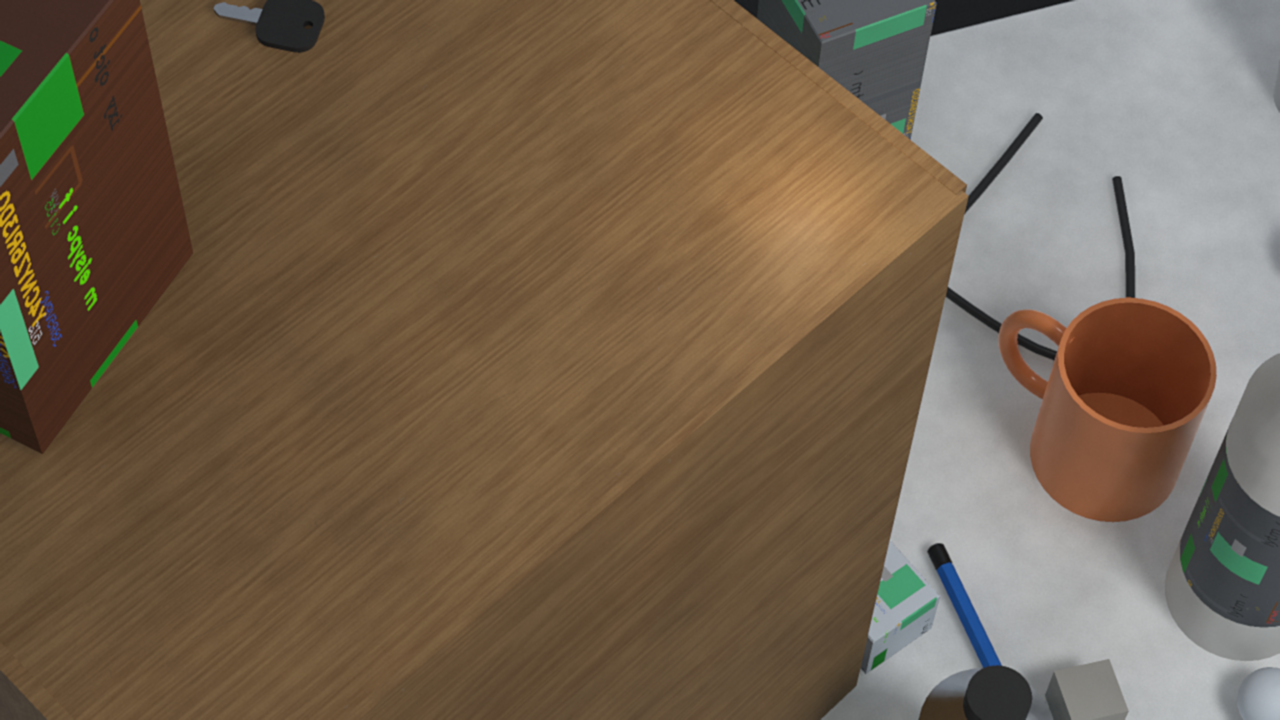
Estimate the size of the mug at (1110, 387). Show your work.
Physical size ≈ 12.0 cm
Edges: (1100, 302), (1127, 520)
Size in the image = √((1127 − 1100)² + (520 − 302)²) = 220 px
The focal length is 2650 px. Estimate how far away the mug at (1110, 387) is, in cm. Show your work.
Depth = focal length × physical size / size in the image = 2650 × 12.0 / 220 = 144.5 cm
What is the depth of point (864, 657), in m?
1.345
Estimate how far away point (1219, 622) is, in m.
1.341
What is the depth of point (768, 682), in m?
1.221
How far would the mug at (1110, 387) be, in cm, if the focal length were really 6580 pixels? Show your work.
Depth = focal length × physical size / size in the image = 6580 × 12.0 / 220 = 358.9 cm
